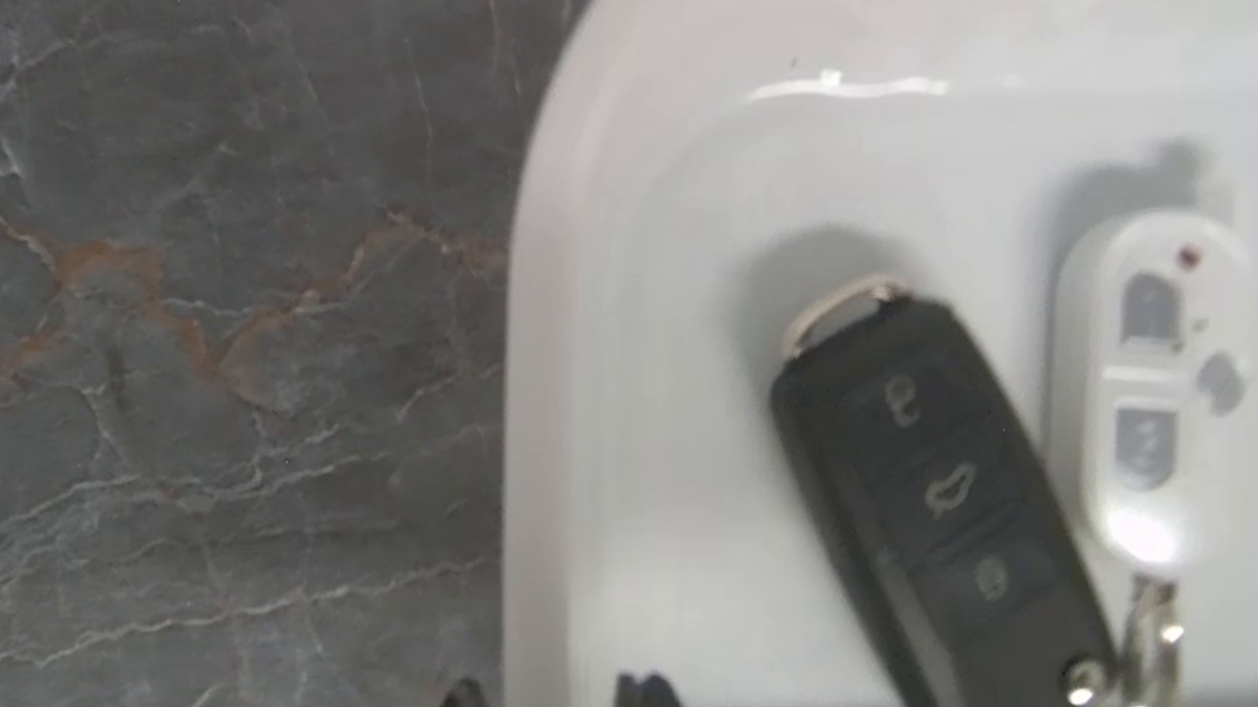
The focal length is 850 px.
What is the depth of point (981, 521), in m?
0.13
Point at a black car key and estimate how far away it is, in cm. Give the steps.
Position in the image: (904, 434)
Opposite edges: (838, 567), (1045, 475)
Span in pixels = sqrt((1045 - 838)^2 + (567 - 475)^2) = 227 px
Physical span ≈ 3.4 cm
Distance from the camera = focal length * physical span / span in pixels = 850 * 3.4 / 227 = 12.7 cm
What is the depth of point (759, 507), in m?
0.14
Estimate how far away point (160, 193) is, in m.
0.14
